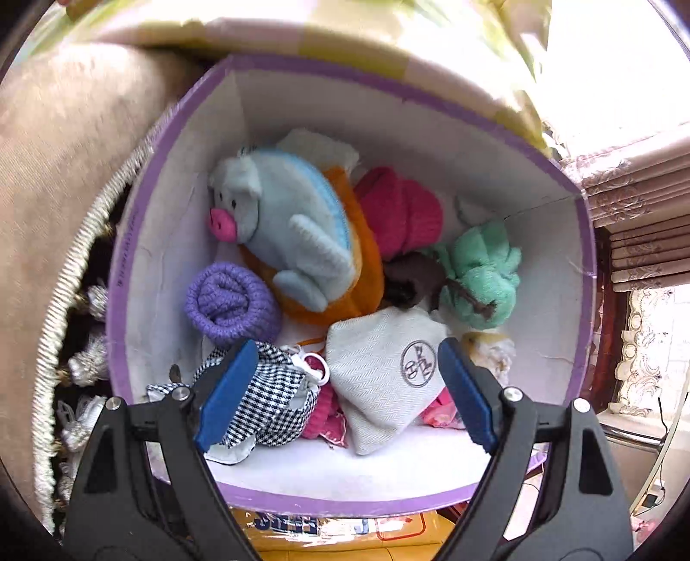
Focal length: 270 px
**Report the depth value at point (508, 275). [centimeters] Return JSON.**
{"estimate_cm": 19.8}

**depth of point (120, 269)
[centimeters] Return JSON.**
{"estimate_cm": 9.5}

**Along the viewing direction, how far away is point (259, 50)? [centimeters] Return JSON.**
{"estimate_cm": 12.1}

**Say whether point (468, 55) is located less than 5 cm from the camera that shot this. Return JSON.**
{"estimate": false}

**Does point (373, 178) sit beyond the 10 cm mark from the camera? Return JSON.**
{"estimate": true}

